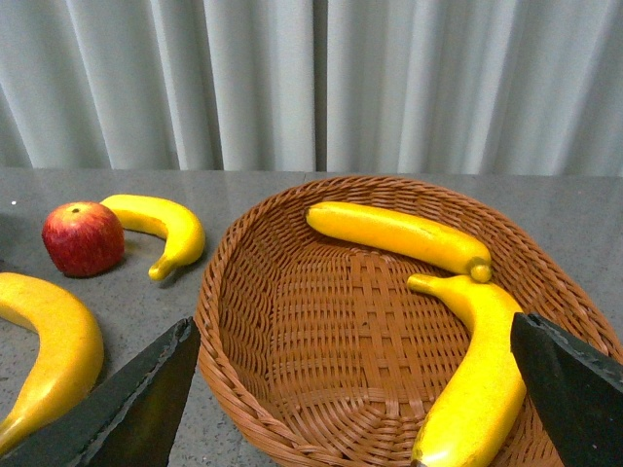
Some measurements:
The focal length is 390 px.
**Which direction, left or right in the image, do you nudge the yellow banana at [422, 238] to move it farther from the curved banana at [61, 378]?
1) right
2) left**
1)

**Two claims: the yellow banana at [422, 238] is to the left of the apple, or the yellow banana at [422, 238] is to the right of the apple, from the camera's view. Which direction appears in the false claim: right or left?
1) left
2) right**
1)

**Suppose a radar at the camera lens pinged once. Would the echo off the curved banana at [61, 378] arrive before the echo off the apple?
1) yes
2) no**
1)

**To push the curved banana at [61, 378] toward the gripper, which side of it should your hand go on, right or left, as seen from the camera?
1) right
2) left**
2)

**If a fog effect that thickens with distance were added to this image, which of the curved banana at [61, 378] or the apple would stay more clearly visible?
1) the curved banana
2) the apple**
1)

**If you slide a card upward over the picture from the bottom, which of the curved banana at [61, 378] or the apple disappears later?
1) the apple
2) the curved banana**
1)

